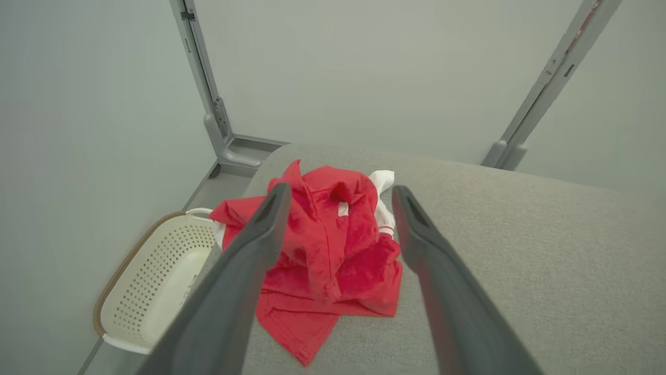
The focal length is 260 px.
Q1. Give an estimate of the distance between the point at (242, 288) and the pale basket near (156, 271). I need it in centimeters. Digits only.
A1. 71.4

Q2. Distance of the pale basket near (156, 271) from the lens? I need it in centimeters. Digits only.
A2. 61.3

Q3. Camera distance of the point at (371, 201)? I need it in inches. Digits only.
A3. 13.6

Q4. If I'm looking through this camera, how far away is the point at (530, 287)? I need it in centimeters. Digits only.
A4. 33.6

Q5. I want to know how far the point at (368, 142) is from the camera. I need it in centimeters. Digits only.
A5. 91.2

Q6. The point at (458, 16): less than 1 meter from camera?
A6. Yes

